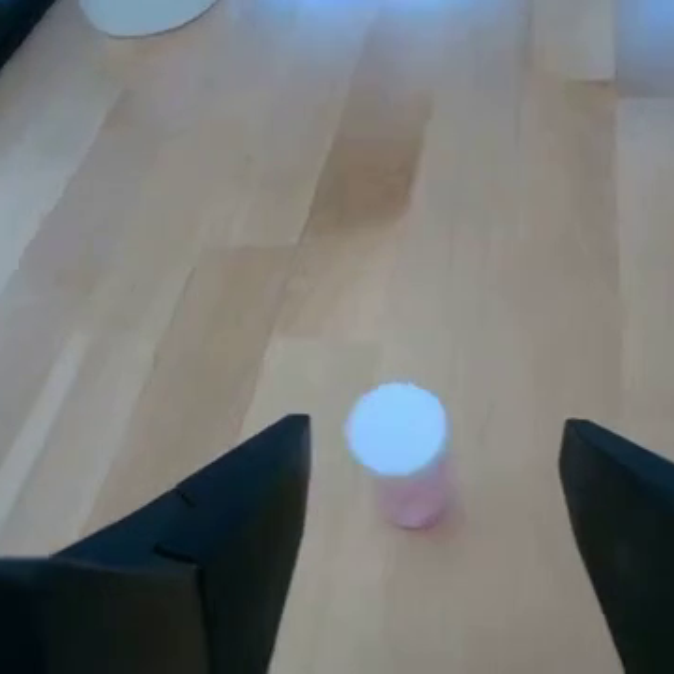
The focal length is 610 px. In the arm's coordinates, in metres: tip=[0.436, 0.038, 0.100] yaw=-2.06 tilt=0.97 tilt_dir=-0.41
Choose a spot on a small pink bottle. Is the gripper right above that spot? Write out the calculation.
Small pink bottle: pixel (397, 427)
Spot straight below the gripper: (453, 591)
Offset right in the picture ≈ -0.011 m
Offset up in the picture ≈ 0.027 m
Picture right, in the arm's axes = (cos(yaw), sin(yaw)) = (cos(-2.06), sin(-2.06)) = (-0.470, -0.883)
Picture up, in the arm's axes = (-sin(yaw), cos(yaw)) = (0.883, -0.470)
Move = offset right * picture right + offset up * picture up = -0.011 * (-0.470, -0.883) + 0.027 * (0.883, -0.470) = (0.029, -0.003) m
New position = tip + move = (0.436, 0.038) + (0.029, -0.003) = (0.465, 0.035) m
Distance to move = sqrt(0.029^2 + (-0.003)^2) = 0.029 m
Lined up (within 0.02 m)? 0.029 >= 0.02, so no
